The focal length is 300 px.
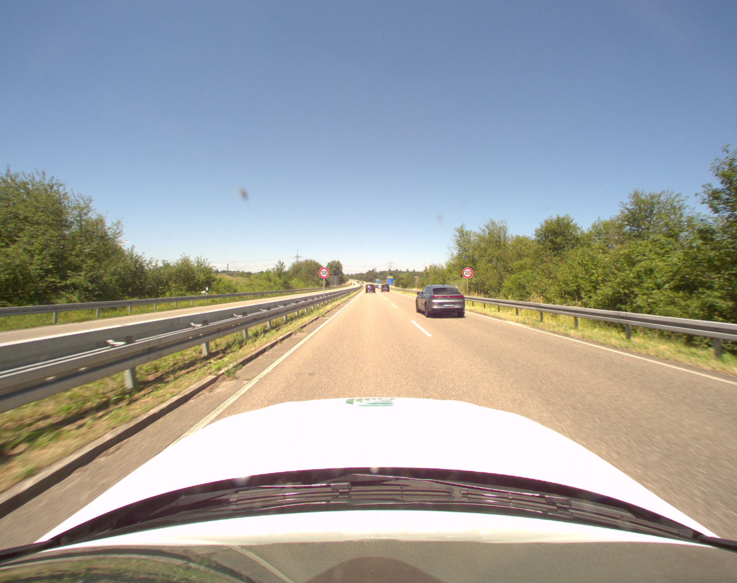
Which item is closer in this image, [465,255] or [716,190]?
[716,190]

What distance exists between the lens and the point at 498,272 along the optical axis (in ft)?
77.9

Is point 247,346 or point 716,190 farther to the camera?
point 716,190

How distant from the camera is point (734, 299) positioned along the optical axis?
801cm

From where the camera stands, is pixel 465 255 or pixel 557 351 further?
pixel 465 255

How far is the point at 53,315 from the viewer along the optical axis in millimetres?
15005

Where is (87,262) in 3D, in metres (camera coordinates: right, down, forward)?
(-18.02, -1.86, 19.29)

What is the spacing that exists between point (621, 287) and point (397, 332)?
8369 mm

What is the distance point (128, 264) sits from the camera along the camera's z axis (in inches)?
979

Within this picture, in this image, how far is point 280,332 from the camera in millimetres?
8941

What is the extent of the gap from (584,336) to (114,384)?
1052 centimetres

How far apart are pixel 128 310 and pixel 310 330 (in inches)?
521

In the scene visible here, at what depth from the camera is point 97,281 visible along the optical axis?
1939 centimetres

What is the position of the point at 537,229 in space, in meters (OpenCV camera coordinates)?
(10.95, -3.99, 19.67)

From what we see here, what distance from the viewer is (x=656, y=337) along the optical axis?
28.5 ft

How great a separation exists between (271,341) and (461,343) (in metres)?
4.88

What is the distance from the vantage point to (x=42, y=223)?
17.4 metres

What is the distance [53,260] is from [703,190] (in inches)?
1140

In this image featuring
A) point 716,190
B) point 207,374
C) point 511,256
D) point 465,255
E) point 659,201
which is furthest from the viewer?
point 465,255

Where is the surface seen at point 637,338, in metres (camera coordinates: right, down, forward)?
(7.12, 1.21, 8.13)

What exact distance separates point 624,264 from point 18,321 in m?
24.6

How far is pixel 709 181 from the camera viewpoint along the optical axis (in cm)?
888

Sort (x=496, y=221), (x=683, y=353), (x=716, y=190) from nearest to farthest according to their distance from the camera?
(x=683, y=353) → (x=716, y=190) → (x=496, y=221)
